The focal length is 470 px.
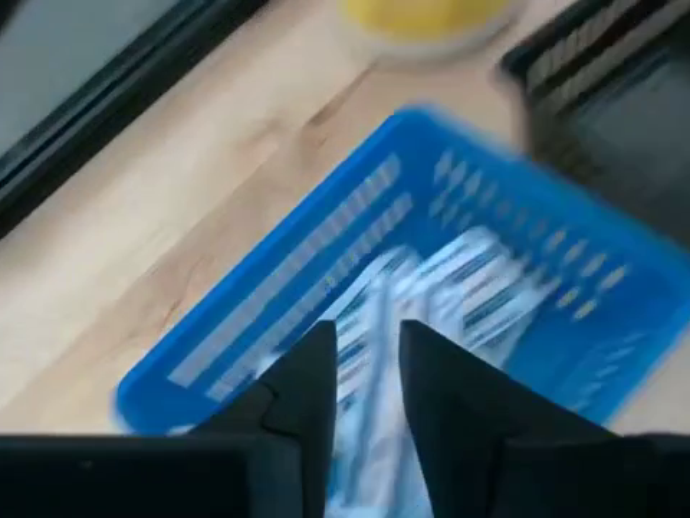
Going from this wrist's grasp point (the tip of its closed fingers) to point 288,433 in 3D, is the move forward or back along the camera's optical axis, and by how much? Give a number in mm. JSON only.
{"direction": "back", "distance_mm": 52}

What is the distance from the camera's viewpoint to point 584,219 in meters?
0.148

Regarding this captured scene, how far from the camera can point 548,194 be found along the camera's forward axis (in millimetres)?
153

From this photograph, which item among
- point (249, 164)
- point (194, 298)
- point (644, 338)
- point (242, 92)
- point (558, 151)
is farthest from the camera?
point (242, 92)

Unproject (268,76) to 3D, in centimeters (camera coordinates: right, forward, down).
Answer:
(-4.8, 28.5, -11.2)

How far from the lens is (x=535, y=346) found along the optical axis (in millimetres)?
188

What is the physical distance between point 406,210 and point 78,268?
18.8 cm

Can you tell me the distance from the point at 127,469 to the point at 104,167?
0.967ft

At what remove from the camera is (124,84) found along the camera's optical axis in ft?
0.956

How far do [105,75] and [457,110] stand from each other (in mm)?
232

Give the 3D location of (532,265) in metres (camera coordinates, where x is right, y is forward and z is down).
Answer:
(0.073, 0.185, 0.003)

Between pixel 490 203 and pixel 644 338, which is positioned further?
pixel 490 203

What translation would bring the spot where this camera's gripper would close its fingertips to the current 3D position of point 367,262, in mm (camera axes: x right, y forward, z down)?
(4, 103, -19)

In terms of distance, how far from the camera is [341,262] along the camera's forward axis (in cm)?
20.2

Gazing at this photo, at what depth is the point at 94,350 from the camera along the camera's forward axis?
0.774 ft

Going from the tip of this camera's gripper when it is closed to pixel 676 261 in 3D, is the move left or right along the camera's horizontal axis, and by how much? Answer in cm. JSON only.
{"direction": "right", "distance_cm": 8.9}

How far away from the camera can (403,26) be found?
23.8 cm

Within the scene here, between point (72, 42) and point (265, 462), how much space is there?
37.2cm

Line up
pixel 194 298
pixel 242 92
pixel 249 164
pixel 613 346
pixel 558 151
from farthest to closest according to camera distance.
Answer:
pixel 242 92 > pixel 249 164 > pixel 194 298 > pixel 558 151 > pixel 613 346

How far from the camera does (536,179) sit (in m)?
0.154

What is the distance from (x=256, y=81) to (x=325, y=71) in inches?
1.74

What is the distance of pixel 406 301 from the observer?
0.604 ft

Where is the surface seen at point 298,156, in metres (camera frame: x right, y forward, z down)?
(-0.026, 0.257, -0.057)

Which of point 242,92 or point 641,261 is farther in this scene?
point 242,92

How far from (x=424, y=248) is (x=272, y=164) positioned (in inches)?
3.96

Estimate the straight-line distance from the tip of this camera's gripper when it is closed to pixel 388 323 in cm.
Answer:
7.5

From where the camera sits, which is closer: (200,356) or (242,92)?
(200,356)
